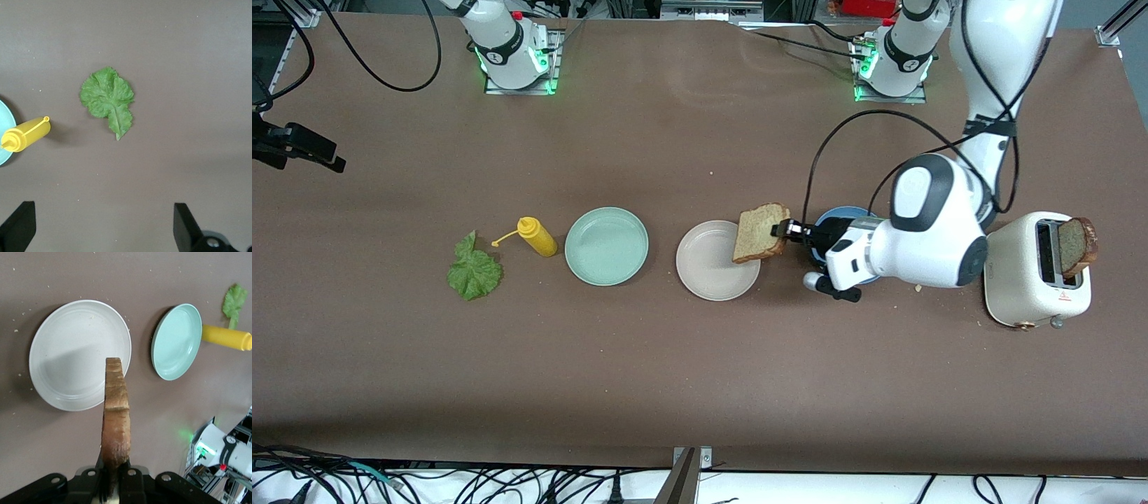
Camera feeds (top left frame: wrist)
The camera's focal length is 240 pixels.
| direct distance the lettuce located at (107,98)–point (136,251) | 42.0 cm |
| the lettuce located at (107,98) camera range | 54.7 cm |
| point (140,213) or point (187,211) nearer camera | Point (187,211) |
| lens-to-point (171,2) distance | 51.6 cm |
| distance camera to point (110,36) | 53.4 cm |
